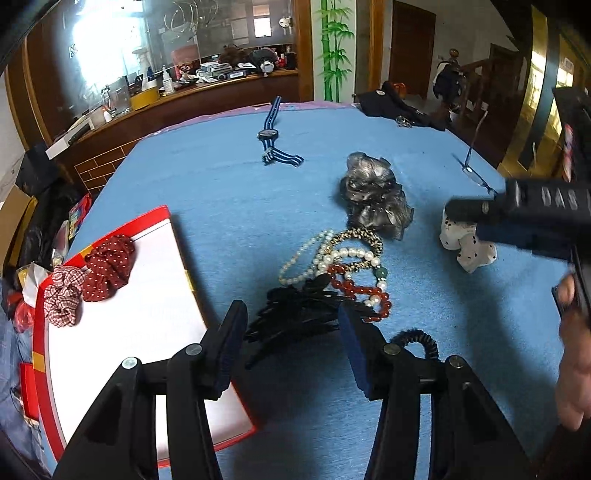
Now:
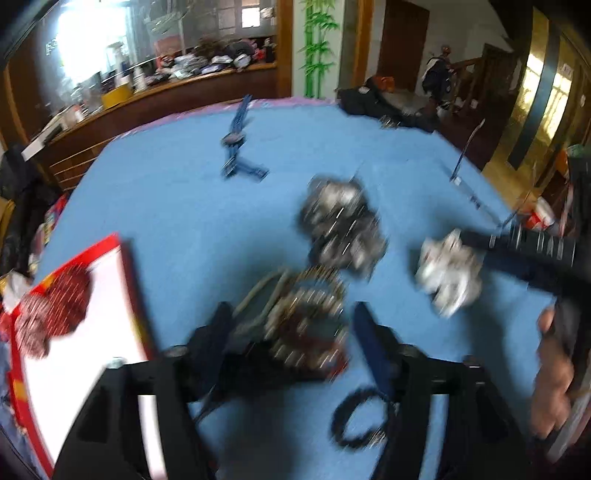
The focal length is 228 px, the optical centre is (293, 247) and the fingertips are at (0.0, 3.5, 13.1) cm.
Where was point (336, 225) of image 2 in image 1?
[370, 194]
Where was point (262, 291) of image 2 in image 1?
[309, 250]
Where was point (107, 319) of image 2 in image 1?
[154, 280]
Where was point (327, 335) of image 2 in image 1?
[369, 284]
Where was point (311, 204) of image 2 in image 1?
[348, 176]
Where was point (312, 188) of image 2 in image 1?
[349, 164]
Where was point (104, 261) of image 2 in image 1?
[151, 231]
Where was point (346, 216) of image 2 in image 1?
[379, 186]
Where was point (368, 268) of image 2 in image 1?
[399, 230]
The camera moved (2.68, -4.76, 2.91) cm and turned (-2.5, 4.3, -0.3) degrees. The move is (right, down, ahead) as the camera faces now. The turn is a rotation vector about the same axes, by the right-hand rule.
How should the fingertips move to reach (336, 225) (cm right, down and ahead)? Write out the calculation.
Match in image 1: (370, 194)
Lens distortion: too large to triangulate
Estimated depth ≈ 20.3 cm
Right of the camera = (x − centre x) × depth ÷ focal length = (336 − 293) × 20.3 ÷ 228 = 3.8 cm
Down from the camera = (y − centre y) × depth ÷ focal length = (225 − 247) × 20.3 ÷ 228 = -2.0 cm
Offset = (right, down, depth) − fingertips = (3.8, -2.0, 20.3) − (0.0, 3.5, 13.1) = (3.8, -5.5, 7.2) cm
Between the fingers? no
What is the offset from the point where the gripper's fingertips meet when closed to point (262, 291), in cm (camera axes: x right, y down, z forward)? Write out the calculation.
Match in image 1: (309, 250)
Lens distortion: small
Corrected for the turn = (309, 250) rotated by (2.5, -4.3, 0.3) degrees = (292, 240)
Shift in y = 240 − 291 = -51 px
Pixels from centre = 240 − 247 = -7 px
Depth = (focal length × move down − pixels from centre × move ahead) ÷ shift = (228 × (-4.76) − (-7) × 2.91) ÷ (-51) = (-1085.28 − (-20.37)) ÷ (-51) = -1064.91 ÷ (-51) = 20.9 cm
Right of the camera ≈ -2.9 cm
Down from the camera ≈ 4.2 cm
Offset = (right, down, depth) − fingertips = (-2.9, 4.2, 20.9) − (0.0, 3.5, 13.1) = (-2.9, 0.7, 7.8) cm
Between the fingers? no
